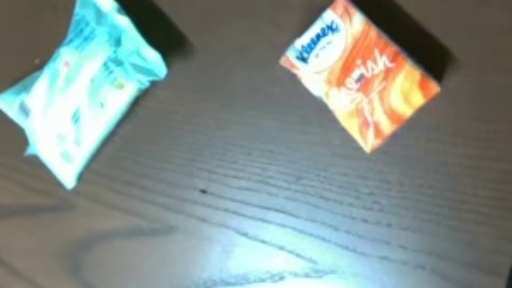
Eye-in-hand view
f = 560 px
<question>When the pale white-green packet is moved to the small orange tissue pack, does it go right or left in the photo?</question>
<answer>right</answer>
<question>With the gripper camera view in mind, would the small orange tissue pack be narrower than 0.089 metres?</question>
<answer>yes</answer>
